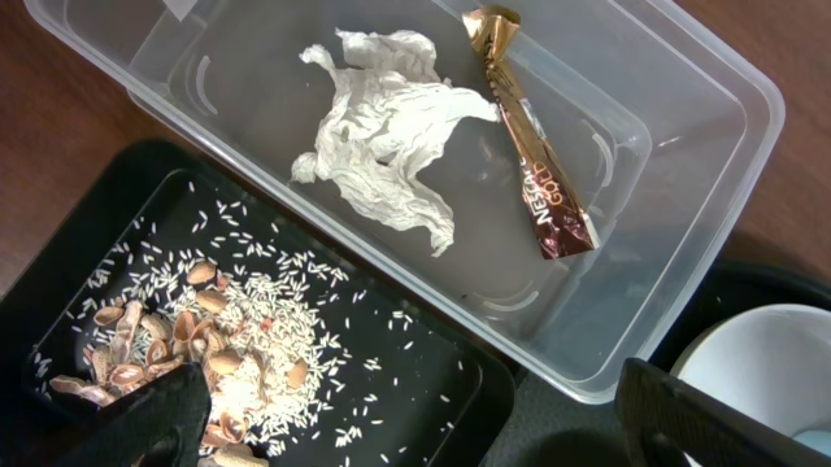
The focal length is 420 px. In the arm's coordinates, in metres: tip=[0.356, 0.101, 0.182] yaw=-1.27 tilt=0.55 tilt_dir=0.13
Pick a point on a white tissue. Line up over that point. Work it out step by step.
White tissue: pixel (387, 125)
Spot straight below the gripper: (386, 310)
Gap right in the picture ≈ -0.001 m
Gap up in the picture ≈ 0.110 m
Picture right, in the arm's axes = (cos(yaw), sin(yaw)) = (cos(-1.27), sin(-1.27)) = (0.296, -0.955)
Picture up, in the arm's axes = (-sin(yaw), cos(yaw)) = (0.955, 0.296)
Move = gap right * picture right + gap up * picture up = -0.001 * (0.296, -0.955) + 0.110 * (0.955, 0.296) = (0.105, 0.034) m
Goal = tip + move = (0.356, 0.101) + (0.105, 0.034) = (0.461, 0.135) m
Distance to move = sqrt(0.105^2 + 0.034^2) = 0.110 m
Lined up before the move (within 0.02 m)? 0.110 >= 0.02, so no
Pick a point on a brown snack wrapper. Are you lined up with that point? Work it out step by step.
Brown snack wrapper: pixel (564, 228)
Spot straight below the gripper: (386, 310)
Gap right in the picture ≈ 0.113 m
Gap up in the picture ≈ 0.054 m
Picture right, in the arm's axes = (cos(yaw), sin(yaw)) = (cos(-1.27), sin(-1.27)) = (0.296, -0.955)
Picture up, in the arm's axes = (-sin(yaw), cos(yaw)) = (0.955, 0.296)
Move = gap right * picture right + gap up * picture up = 0.113 * (0.296, -0.955) + 0.054 * (0.955, 0.296) = (0.085, -0.092) m
Goal = tip + move = (0.356, 0.101) + (0.085, -0.092) = (0.441, 0.009) m
Distance to move = sqrt(0.085^2 + (-0.092)^2) = 0.125 m
Lined up (within 0.02 m)? 0.125 >= 0.02, so no
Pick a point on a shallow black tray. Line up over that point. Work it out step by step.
Shallow black tray: pixel (143, 193)
Spot straight below the gripper: (386, 310)
Gap right in the picture ≈ -0.156 m
Gap up in the picture ≈ 0.075 m
Picture right, in the arm's axes = (cos(yaw), sin(yaw)) = (cos(-1.27), sin(-1.27)) = (0.296, -0.955)
Picture up, in the arm's axes = (-sin(yaw), cos(yaw)) = (0.955, 0.296)
Move = gap right * picture right + gap up * picture up = -0.156 * (0.296, -0.955) + 0.075 * (0.955, 0.296) = (0.025, 0.171) m
Goal = tip + move = (0.356, 0.101) + (0.025, 0.171) = (0.381, 0.272) m
Distance to move = sqrt(0.025^2 + 0.171^2) = 0.173 m
Lined up before the move (within 0.02 m)? 0.173 >= 0.02, so no
